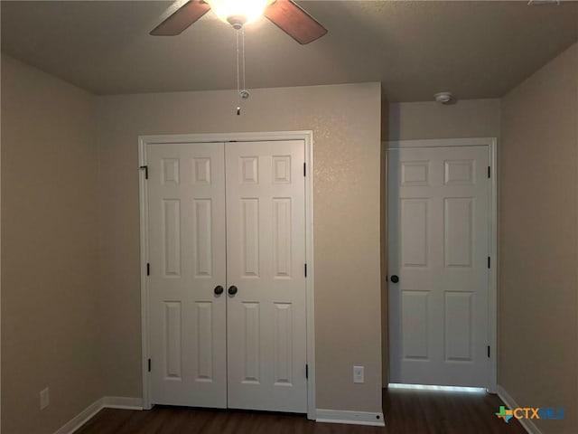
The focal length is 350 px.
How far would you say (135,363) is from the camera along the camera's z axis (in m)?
2.76

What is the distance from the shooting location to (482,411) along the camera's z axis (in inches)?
105

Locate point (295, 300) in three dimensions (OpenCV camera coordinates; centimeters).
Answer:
(5, 63, 263)

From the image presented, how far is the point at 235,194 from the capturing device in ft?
8.75

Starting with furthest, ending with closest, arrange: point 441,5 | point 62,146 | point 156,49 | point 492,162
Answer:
point 492,162, point 62,146, point 156,49, point 441,5

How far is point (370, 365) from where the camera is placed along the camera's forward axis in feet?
8.32

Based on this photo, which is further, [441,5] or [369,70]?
[369,70]

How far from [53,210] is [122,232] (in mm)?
525

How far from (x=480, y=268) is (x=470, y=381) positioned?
97 centimetres

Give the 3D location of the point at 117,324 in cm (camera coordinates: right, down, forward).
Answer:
(-137, 85, 277)

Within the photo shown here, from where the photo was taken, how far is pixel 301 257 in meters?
2.62

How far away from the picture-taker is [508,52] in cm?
201

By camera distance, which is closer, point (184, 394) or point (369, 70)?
point (369, 70)

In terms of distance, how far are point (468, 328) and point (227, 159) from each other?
2.46 metres

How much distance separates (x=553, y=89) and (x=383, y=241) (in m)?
1.55

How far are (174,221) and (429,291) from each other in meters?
2.21

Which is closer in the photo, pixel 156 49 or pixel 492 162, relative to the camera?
pixel 156 49

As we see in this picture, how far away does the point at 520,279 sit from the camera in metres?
2.56

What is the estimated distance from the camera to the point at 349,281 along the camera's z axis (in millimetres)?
2557

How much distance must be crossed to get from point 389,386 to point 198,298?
1846 millimetres

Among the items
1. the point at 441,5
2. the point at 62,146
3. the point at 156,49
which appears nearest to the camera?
the point at 441,5

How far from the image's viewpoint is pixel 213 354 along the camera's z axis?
106 inches

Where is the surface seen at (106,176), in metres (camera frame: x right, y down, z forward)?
(-1.47, -0.32, 2.79)
